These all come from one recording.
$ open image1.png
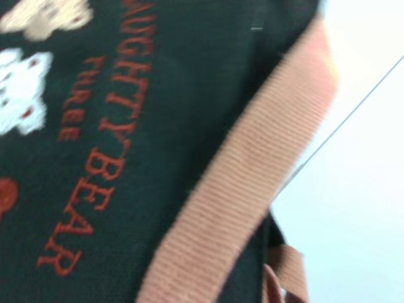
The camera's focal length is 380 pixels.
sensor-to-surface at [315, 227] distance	427 mm
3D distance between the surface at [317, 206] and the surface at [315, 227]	24 mm
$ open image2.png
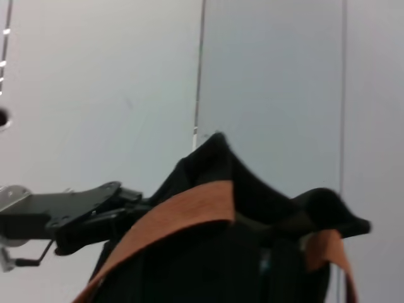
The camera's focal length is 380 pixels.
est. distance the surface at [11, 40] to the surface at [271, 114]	497 mm
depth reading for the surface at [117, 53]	807 mm
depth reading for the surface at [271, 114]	732 mm
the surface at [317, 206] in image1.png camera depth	434 mm
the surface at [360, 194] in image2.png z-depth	661 mm
